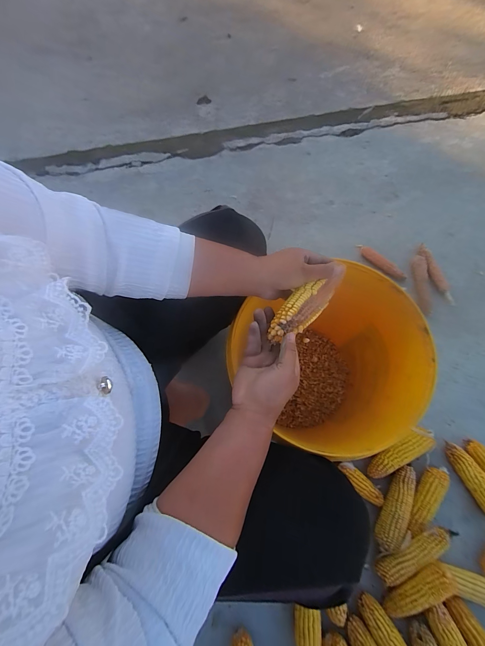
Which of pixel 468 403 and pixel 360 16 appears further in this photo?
pixel 360 16

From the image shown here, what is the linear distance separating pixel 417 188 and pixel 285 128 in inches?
18.88

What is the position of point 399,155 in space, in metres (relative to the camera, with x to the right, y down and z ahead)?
(0.518, -0.555, 0.920)

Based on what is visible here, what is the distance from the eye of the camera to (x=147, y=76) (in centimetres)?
105.3

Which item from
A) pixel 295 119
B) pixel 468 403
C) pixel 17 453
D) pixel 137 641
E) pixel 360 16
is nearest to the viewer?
pixel 17 453

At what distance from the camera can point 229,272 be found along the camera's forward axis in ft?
1.169

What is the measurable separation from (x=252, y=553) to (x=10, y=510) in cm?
27.4

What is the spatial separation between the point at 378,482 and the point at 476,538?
8.95 inches

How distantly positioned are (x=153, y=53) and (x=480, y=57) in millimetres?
1228

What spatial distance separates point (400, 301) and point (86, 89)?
133.1 centimetres

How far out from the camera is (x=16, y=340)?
180mm

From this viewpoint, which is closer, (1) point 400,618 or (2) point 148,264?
(2) point 148,264

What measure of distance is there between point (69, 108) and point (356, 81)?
105.7 centimetres

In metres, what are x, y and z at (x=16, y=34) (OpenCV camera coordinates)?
(-0.999, -1.279, 1.232)

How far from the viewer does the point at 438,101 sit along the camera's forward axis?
3.221 ft

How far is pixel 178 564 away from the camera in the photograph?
0.754 feet

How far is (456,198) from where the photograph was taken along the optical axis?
2.850 feet

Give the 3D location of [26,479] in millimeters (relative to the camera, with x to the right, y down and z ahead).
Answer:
(-123, 90, 158)

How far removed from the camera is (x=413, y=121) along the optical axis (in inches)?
37.90

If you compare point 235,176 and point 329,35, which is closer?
point 235,176

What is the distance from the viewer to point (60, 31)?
1.171m

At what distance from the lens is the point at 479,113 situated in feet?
3.159

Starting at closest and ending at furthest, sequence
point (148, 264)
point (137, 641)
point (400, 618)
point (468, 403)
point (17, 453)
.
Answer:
1. point (17, 453)
2. point (137, 641)
3. point (148, 264)
4. point (400, 618)
5. point (468, 403)
